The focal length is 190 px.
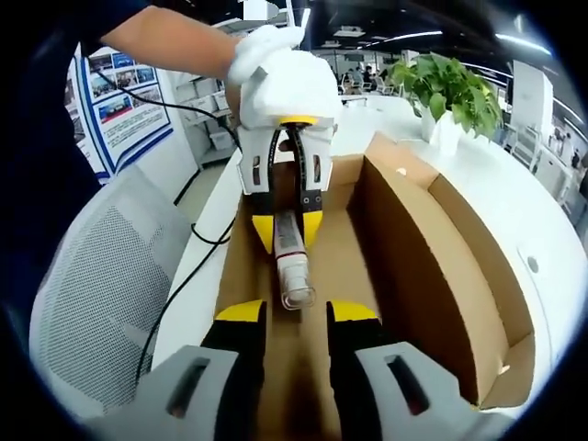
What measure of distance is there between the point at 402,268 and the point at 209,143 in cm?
294.4

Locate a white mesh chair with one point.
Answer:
(92, 285)

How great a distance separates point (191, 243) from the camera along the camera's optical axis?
0.924 feet

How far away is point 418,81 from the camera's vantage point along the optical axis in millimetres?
353

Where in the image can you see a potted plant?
(441, 86)

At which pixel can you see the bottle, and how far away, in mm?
[294, 261], 164 mm

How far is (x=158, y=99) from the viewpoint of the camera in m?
1.331

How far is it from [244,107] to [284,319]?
0.193 meters

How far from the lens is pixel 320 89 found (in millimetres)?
103

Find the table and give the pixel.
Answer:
(487,175)

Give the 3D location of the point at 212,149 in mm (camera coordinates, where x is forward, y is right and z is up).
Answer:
(2465, -1168, 968)

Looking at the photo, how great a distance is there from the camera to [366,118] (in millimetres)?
703

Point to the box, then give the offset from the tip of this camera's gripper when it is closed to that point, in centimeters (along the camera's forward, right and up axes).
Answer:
[413,247], offset (1.3, 9.0, 3.0)

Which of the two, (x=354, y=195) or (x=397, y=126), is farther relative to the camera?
(x=397, y=126)

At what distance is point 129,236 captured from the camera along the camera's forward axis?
0.210 metres

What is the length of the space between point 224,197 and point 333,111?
30.7 cm

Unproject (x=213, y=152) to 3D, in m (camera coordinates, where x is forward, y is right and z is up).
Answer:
(2.370, -1.103, 0.875)

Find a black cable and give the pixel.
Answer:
(214, 243)

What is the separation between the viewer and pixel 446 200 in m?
0.235

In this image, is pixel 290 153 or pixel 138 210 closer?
pixel 138 210

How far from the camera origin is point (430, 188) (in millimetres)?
270

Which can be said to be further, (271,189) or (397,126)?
(397,126)

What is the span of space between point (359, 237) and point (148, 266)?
31.3cm
